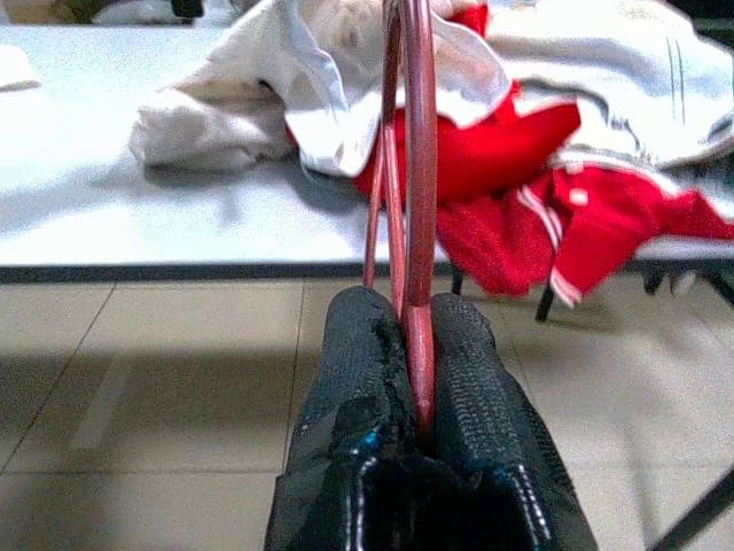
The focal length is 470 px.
Quick one: depth of the point at (709,332)?
1: 114.0 centimetres 2: 485.1 centimetres 3: 55.3 centimetres 4: 235.2 centimetres
1
How far is the point at (106,164) away from the point at (709,332)?
1: 133.4 centimetres 2: 347.6 centimetres 3: 215.3 centimetres
1
For this image, is the point at (726,215) less than 60 centimetres away from the camera?
1: Yes 2: No
1
depth from camera for the point at (127,156)
1: 66.5 centimetres 2: 39.6 centimetres
2
Quick one: depth of the point at (151,229)?
1: 31.8 centimetres 2: 59.4 centimetres
1
How much distance separates the camera from the point at (436,458)?
1: 2.9 centimetres 2: 2.0 centimetres 3: 6.1 centimetres 4: 4.2 centimetres
3
